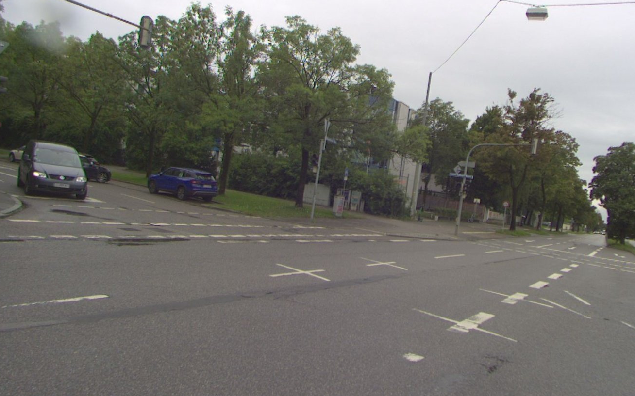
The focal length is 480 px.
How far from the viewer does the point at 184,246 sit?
10.3 metres

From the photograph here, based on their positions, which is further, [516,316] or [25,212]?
[25,212]

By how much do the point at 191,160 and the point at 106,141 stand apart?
47.3ft

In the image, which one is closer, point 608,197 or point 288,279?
point 288,279

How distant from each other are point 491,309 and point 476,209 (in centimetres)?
5197

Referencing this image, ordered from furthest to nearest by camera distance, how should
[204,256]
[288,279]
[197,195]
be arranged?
[197,195]
[204,256]
[288,279]

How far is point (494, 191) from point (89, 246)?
196 ft

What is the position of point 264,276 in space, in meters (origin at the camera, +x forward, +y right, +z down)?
(8.16, -0.87, 1.28)

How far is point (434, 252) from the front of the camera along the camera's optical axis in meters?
16.5

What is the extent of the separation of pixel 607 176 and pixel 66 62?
52.5 meters

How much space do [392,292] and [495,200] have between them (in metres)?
62.9

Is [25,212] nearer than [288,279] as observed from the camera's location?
No

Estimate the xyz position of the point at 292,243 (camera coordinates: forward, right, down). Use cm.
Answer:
(1386, -68, 126)

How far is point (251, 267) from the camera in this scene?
888cm

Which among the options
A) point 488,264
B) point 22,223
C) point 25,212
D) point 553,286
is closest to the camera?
point 22,223

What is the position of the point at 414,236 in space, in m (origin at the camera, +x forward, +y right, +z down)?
(23.14, 4.81, 1.81)

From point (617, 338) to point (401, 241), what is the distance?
43.3ft

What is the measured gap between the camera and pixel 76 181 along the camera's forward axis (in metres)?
17.2

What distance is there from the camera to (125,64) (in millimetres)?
33965

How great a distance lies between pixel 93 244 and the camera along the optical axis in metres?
9.45

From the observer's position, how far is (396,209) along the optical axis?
120 feet

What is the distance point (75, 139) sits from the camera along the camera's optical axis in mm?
54877

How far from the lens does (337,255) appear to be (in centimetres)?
1223
